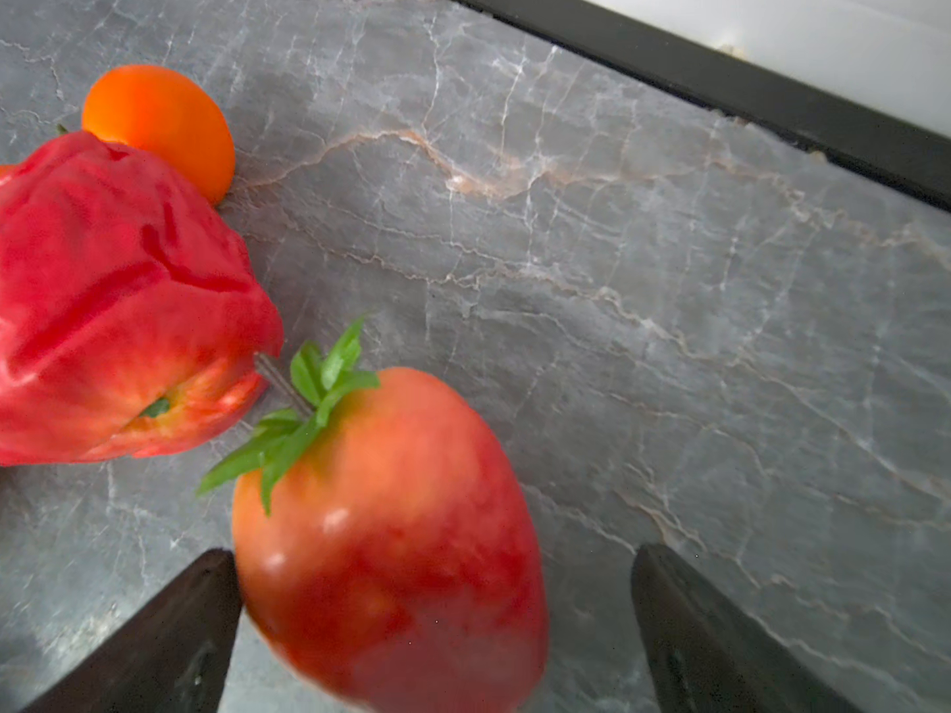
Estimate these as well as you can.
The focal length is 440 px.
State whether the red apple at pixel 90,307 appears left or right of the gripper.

left

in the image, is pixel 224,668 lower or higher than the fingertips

lower

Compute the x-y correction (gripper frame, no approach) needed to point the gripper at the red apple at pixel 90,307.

left 68 millimeters; up 51 millimeters

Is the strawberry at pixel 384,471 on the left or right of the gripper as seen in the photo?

left

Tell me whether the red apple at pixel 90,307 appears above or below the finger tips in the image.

above

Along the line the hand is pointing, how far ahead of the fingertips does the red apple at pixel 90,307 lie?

approximately 14 millimeters

